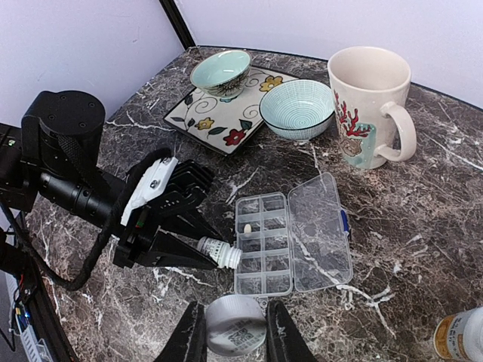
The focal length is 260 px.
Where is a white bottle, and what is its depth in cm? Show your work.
Location: (227, 256)
Edges: (198, 242), (238, 262)
Size in pixels = sqrt((238 - 198)^2 + (262 - 242)^2) = 45 px
True size ≈ 4.7 cm
Depth = focal length * true size / size in pixels = 260 * 4.7 / 45 = 27.2 cm
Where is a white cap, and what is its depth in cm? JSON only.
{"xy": [235, 318], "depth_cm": 8.3}
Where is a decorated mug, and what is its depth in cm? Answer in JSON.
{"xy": [370, 77], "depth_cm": 26.9}
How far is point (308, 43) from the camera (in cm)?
49.8
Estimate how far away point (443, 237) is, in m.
0.23
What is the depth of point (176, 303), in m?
0.30
